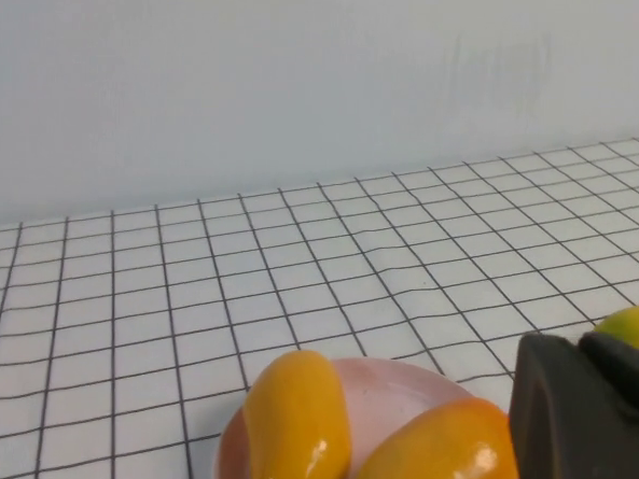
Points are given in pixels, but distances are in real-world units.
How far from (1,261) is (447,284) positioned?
43.3cm

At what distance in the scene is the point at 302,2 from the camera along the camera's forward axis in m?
0.663

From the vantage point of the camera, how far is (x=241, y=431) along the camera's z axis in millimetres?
408

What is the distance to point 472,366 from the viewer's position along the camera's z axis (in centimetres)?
48.1

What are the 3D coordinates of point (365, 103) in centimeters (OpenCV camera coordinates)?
(5.2, -15.3, 73.6)

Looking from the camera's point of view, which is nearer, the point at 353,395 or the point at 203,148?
the point at 353,395

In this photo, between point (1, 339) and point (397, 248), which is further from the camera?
point (397, 248)

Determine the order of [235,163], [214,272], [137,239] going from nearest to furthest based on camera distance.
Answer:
[214,272] → [137,239] → [235,163]

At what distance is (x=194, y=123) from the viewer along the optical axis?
2.306 ft

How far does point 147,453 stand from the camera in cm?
42.2

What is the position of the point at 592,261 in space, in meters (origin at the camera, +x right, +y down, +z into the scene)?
(0.248, 0.020, 0.598)

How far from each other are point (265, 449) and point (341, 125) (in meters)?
0.459

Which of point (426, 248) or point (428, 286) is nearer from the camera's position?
point (428, 286)

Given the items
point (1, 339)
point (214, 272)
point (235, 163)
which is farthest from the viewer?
point (235, 163)

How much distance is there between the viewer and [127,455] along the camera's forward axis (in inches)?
16.62

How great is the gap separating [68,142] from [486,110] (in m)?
0.472

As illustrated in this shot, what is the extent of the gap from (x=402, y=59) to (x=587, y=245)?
10.99 inches

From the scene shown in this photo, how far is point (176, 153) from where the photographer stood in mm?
716

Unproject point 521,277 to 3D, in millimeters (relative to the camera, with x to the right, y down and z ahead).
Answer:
(179, 34, 580)

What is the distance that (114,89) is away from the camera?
0.666m

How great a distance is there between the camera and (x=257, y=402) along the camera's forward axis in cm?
38.6

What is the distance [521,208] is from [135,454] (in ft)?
1.518

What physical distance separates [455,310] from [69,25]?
44.6 cm
